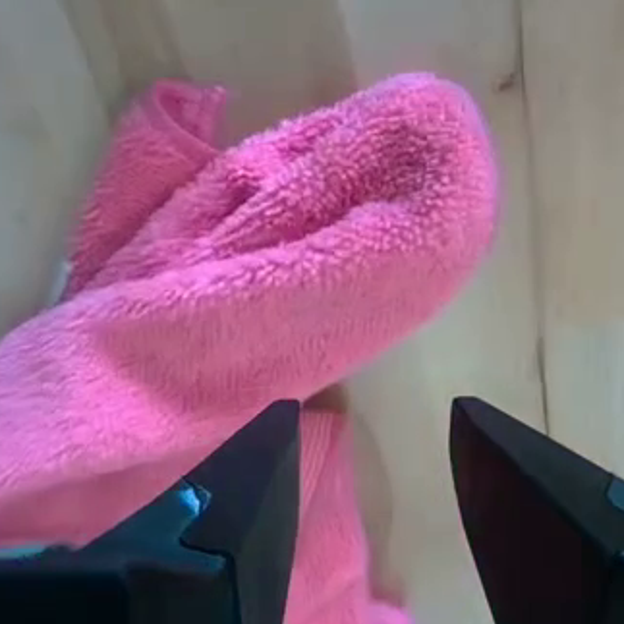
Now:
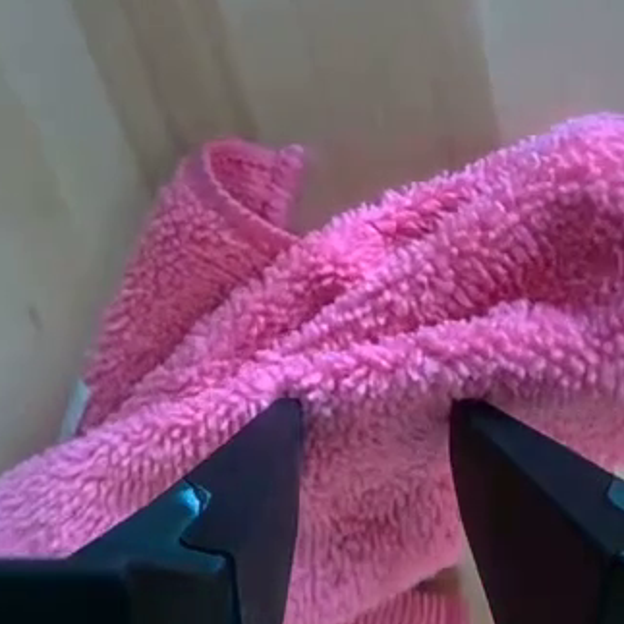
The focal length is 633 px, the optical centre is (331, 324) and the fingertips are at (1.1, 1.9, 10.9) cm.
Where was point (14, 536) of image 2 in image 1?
[29, 369]
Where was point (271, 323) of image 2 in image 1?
[204, 212]
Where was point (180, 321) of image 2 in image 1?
[139, 211]
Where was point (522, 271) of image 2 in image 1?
[368, 177]
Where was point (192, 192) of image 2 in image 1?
[144, 117]
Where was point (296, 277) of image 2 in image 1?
[220, 178]
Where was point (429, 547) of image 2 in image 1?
[317, 375]
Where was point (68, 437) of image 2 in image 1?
[57, 301]
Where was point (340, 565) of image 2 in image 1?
[256, 388]
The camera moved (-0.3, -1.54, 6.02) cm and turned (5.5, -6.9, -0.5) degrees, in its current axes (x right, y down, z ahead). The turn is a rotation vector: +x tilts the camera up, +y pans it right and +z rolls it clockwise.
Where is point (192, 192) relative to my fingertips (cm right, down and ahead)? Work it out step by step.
Match in image 1: (144, 117)
Lens distortion: small
Without the rotation = (144, 117) rotated by (-5.5, 6.9, 0.5) degrees = (230, 186)
Disparity in x = 230 − 192 = 38 px
Pixels from centre = 230 − 331 = -101 px
Depth = (focal length × move right − pixels from centre × move ahead) / disparity = (633 × (-0.3) − (-101) × 6.02) / 38 = (-189.9 − (-608.02)) / 38 = 418.12 / 38 = 11.0 cm
Right of the camera = (x − centre x) × depth / focal length = (192 − 331) × 11.0 / 633 = -2.4 cm
Down from the camera = (y − centre y) × depth / focal length = (192 − 324) × 11.0 / 633 = -2.3 cm
From the fingertips = (right, down, depth) − fingertips = (-2.4, -2.3, 11.0) − (1.1, 1.9, 10.9) = (-3.5, -4.2, 0.1) cm
Between the fingers? no
